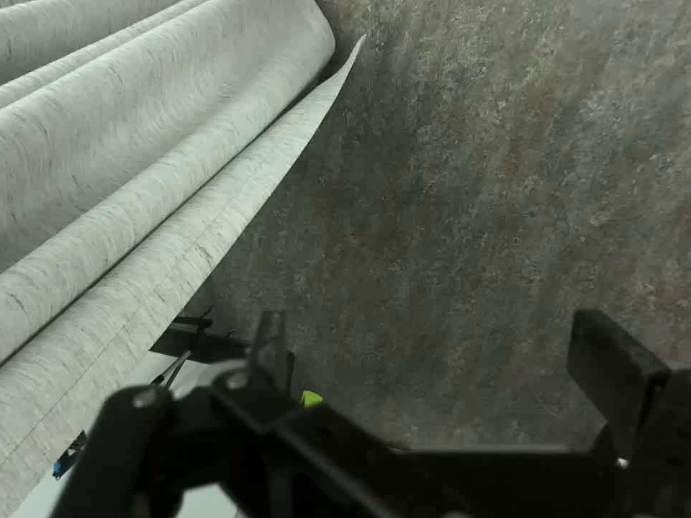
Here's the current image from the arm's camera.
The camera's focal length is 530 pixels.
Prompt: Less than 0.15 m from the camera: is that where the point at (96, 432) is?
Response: yes

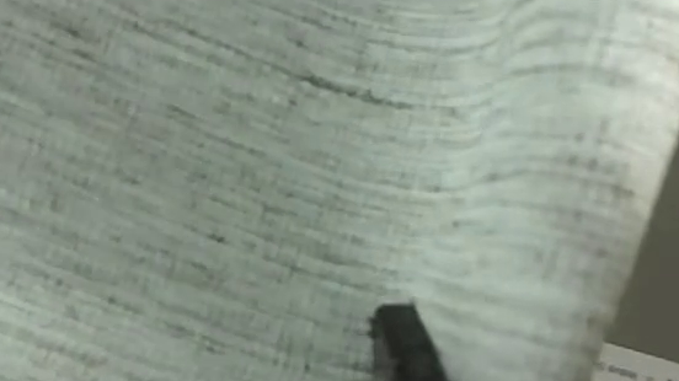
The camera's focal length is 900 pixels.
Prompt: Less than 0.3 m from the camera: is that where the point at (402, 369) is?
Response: yes

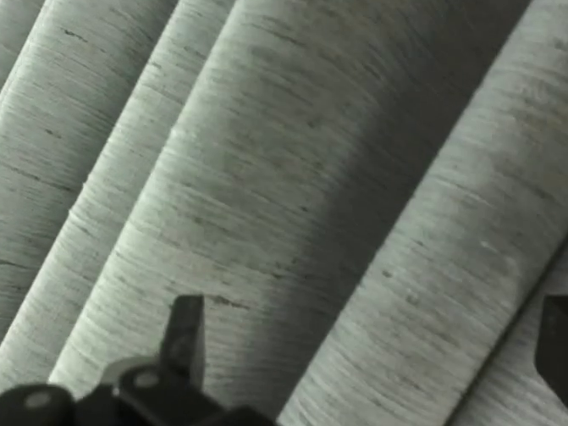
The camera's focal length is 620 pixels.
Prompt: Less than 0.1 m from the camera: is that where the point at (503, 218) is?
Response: no

